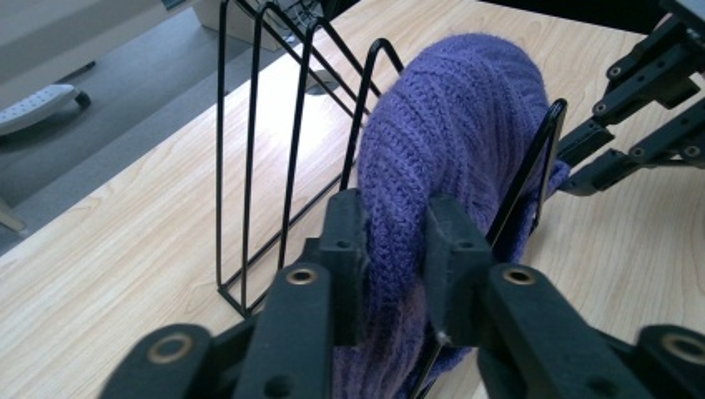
Operator: Could you estimate how far the hat @ 458,107 is from the camera?
Robot: 10.4 cm.
Operator: Work out which of the spot at 4,182 and the spot at 153,268 is closer to the camera.
Robot: The spot at 153,268.
Operator: how far away is the spot at 180,34 from the camera in this shot
Robot: 174.7 cm.
